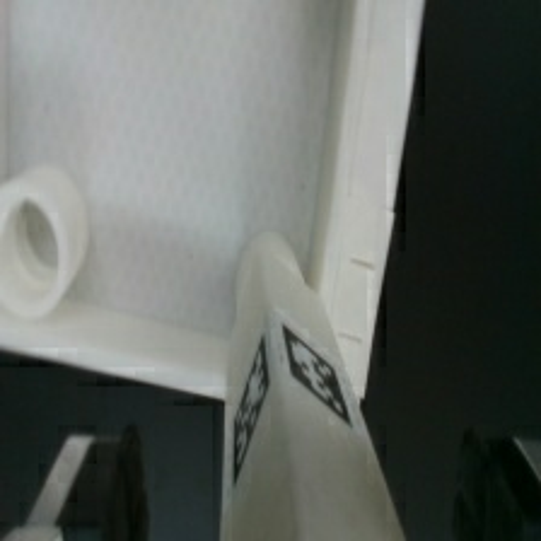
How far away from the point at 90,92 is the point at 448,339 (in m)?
0.196

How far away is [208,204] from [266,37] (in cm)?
5.2

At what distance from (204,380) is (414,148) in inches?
4.86

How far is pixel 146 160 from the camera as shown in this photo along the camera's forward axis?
0.585 feet

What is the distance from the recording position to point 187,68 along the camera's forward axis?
0.174 metres

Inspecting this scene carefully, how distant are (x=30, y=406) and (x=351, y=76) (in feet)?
0.590

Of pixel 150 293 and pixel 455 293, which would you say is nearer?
pixel 150 293

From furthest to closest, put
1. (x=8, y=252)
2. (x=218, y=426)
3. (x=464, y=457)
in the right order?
(x=218, y=426), (x=8, y=252), (x=464, y=457)

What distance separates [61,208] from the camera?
0.162m

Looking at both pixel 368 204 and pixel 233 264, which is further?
pixel 233 264

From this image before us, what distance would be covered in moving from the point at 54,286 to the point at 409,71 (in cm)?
16.0

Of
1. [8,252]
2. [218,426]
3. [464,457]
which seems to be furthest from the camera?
[218,426]

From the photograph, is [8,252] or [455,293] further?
[455,293]

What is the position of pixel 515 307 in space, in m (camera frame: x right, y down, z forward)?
(0.137, 0.013, 0.217)

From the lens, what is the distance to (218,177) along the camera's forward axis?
0.600 ft

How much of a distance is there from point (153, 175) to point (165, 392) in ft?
0.212

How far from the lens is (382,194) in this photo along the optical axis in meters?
0.167

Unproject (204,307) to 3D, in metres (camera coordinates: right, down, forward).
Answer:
(-0.035, 0.012, 0.192)

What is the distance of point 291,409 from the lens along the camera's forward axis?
9.0 centimetres

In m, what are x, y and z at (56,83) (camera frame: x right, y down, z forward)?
(-0.096, -0.045, 0.169)

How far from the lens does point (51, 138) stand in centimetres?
17.2

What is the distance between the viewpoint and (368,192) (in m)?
0.166

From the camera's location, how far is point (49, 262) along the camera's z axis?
0.179 meters
